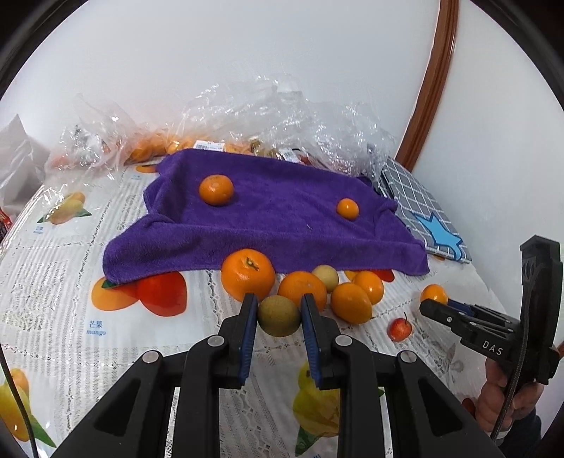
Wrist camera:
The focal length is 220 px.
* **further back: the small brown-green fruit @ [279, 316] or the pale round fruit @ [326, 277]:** The pale round fruit.
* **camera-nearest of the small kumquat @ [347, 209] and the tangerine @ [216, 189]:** The tangerine.
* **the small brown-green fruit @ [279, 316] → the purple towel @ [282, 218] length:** 17.8 centimetres.
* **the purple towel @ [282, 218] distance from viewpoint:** 27.2 centimetres.
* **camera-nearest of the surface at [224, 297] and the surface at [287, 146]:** The surface at [224, 297].
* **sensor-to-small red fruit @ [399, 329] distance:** 16.6 centimetres.
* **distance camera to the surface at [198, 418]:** 4.1 centimetres.
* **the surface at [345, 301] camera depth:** 17.1 centimetres.
